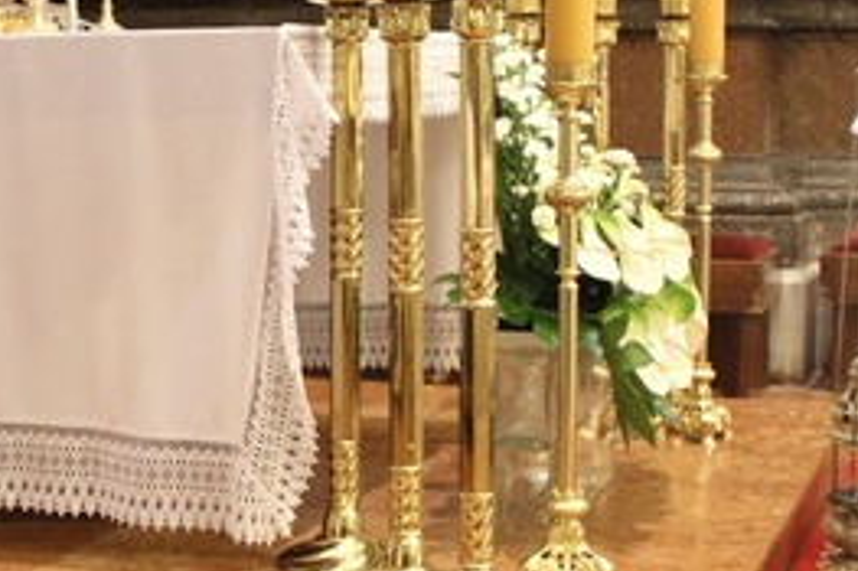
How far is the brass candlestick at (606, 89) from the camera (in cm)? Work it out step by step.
Edge pixels: (610, 13), (604, 149)
Physical size ≈ 30.6 cm
Apparent size = √((610 − 604)² + (149 − 13)²) = 136 px
Focal length ≈ 2180 px
Depth = focal length × physical size ÷ apparent size = 2180 × 30.6 ÷ 136 = 490.5 cm
